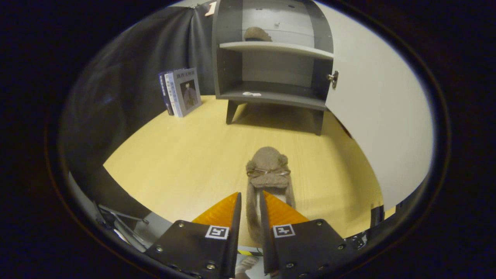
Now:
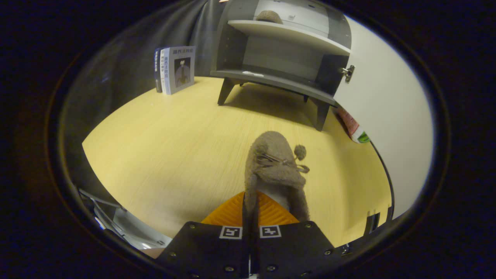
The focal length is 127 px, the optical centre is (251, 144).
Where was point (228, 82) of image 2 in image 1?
[232, 103]
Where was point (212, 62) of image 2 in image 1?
[215, 87]
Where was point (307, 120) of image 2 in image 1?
[306, 127]
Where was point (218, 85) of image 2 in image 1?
[224, 104]
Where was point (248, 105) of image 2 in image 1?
[253, 121]
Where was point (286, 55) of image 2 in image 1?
[280, 67]
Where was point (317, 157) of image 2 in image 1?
[316, 161]
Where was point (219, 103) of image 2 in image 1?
[227, 122]
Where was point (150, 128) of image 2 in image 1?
[171, 149]
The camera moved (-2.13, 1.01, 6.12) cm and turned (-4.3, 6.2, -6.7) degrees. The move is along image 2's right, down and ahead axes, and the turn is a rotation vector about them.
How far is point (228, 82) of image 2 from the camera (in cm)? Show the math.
Match in image 1: (232, 103)
Lens distortion: too large to triangulate
Estimated depth: about 32.2 cm
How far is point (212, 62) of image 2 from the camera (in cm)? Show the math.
Match in image 1: (215, 87)
Lens distortion: too large to triangulate
Estimated depth: about 25.6 cm
